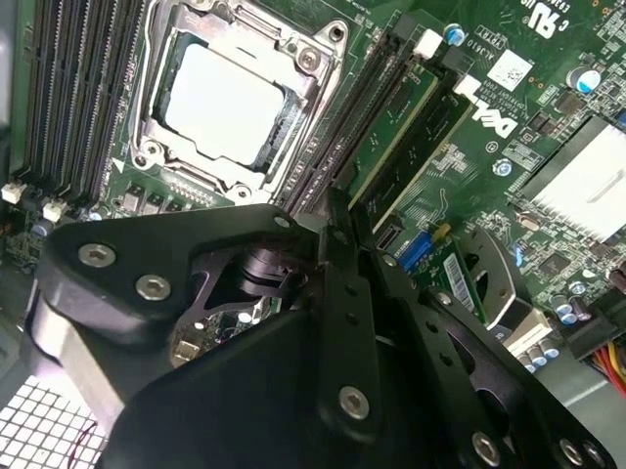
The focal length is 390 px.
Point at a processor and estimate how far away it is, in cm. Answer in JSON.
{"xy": [223, 103], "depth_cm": 16.2}
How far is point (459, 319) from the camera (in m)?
0.111
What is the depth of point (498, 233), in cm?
19.4
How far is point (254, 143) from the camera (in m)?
0.172
